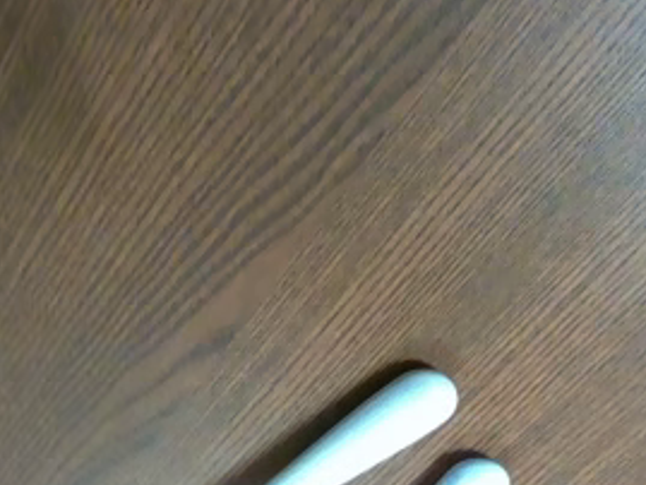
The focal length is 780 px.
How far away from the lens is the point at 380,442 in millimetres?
250

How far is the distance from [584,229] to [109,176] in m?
0.138

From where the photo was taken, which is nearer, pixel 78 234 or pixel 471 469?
pixel 78 234

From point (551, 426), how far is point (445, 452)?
0.116 feet

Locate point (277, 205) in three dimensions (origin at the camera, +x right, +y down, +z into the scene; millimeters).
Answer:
(-13, -11, 226)

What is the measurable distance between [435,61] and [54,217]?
118mm

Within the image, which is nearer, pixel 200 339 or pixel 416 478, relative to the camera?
pixel 200 339

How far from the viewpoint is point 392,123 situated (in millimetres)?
216

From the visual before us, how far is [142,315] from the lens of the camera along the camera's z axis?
242 mm

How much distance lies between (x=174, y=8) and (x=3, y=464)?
17.2cm

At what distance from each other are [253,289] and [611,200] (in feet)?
0.349

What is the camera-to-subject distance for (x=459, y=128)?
216mm

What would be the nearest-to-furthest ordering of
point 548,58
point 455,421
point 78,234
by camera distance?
1. point 548,58
2. point 78,234
3. point 455,421

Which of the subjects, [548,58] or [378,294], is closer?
[548,58]

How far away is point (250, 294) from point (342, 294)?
28 millimetres

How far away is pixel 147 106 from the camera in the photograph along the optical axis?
214 millimetres

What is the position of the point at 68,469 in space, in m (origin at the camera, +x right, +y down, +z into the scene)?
(-0.091, 0.081, 0.269)

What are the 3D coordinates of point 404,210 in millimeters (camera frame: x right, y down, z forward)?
(23, -9, 226)

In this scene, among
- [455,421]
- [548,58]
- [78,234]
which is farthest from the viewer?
[455,421]

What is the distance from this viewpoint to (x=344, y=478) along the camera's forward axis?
0.256 meters

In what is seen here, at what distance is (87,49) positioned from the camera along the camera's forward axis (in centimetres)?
20.8

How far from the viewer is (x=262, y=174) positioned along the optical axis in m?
0.222

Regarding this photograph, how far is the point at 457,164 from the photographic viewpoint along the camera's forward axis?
0.723ft
